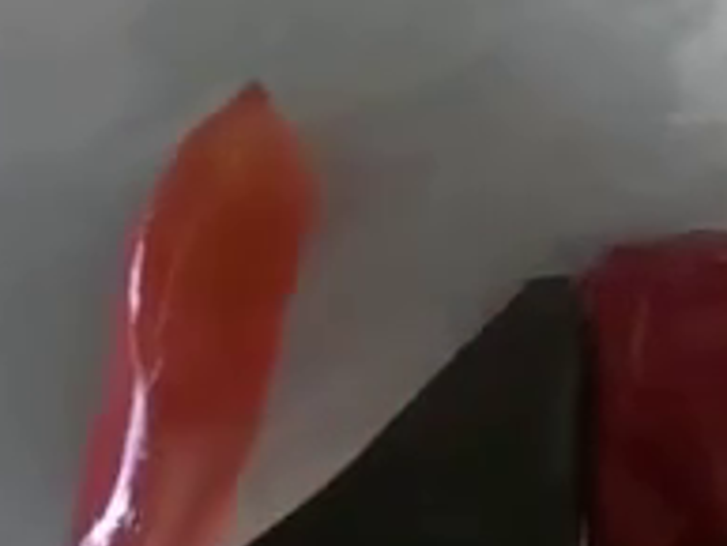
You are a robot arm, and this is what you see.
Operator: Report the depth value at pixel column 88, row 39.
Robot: about 10.5 centimetres
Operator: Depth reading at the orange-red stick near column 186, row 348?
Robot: about 9.9 centimetres
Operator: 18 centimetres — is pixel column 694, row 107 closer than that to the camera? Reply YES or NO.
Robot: YES
